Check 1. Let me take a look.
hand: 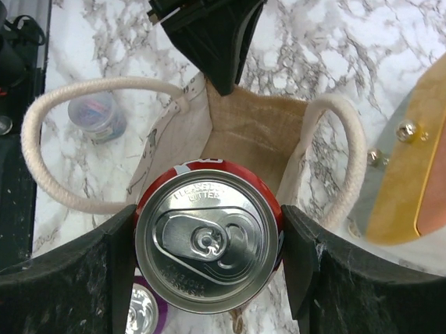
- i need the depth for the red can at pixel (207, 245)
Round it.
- Depth: 11 cm.
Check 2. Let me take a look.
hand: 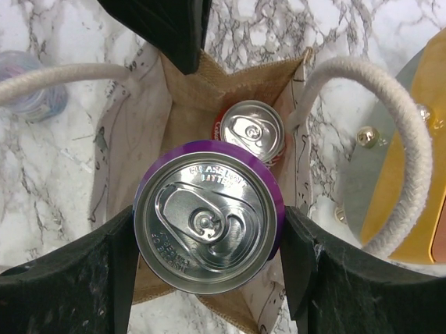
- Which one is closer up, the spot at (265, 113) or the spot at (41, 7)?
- It's the spot at (265, 113).
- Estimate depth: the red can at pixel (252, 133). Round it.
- It's about 25 cm away.
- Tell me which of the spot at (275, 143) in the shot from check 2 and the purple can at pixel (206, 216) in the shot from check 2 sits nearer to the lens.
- Looks like the purple can at pixel (206, 216) in the shot from check 2.
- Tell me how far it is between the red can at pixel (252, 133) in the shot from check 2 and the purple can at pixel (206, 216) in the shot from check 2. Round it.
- My estimate is 15 cm.
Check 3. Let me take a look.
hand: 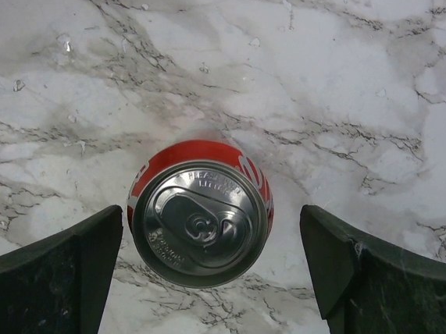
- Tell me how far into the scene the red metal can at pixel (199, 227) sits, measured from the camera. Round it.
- The camera is 12 cm from the red metal can at pixel (199, 227).
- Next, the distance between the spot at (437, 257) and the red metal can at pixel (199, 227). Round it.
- ~24 cm
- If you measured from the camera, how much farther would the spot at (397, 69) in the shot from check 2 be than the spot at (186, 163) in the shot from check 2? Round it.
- Roughly 29 cm.
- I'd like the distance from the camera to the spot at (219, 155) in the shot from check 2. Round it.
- Its depth is about 12 cm.
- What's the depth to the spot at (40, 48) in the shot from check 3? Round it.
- Estimated at 21 cm.
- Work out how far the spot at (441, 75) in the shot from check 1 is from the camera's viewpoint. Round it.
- That's 31 cm.
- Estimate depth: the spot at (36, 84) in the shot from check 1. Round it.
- That's 47 cm.
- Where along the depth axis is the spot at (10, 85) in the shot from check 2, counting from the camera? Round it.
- The camera is 14 cm from the spot at (10, 85) in the shot from check 2.
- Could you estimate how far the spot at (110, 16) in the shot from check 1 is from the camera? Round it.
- That's 51 cm.
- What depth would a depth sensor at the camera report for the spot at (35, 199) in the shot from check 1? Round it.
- It's about 41 cm away.
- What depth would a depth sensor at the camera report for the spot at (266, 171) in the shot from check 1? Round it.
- Its depth is about 42 cm.
